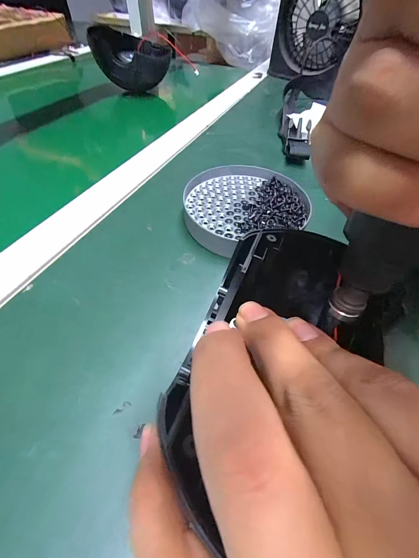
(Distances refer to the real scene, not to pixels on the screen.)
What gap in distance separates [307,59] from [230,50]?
1.183 ft

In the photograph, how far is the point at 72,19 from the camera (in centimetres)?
90.8

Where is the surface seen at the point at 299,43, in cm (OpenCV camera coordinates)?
(17.0, -44.4, 49.0)

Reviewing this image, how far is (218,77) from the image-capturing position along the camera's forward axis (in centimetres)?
72.4

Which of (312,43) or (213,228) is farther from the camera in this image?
(312,43)

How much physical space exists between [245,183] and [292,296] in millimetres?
154

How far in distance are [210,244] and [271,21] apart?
825 millimetres

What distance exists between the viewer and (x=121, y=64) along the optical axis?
1.364 ft

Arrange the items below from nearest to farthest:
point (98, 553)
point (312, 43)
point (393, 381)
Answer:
1. point (393, 381)
2. point (98, 553)
3. point (312, 43)

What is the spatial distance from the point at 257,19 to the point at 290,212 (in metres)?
0.766

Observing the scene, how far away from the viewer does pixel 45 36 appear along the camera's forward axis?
22.35 inches

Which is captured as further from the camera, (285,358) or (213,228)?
(213,228)

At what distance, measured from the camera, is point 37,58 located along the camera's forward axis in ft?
1.844

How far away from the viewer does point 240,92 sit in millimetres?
501

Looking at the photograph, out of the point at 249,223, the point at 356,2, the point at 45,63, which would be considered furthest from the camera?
the point at 45,63

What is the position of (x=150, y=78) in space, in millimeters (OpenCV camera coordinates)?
(-99, -334, 433)

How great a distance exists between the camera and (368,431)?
0.062 metres

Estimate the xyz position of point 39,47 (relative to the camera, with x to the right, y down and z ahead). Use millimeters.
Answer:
(-375, -511, 574)

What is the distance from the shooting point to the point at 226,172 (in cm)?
27.0

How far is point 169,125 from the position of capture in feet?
1.677

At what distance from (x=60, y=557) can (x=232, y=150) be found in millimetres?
563

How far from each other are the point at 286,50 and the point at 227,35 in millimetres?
323
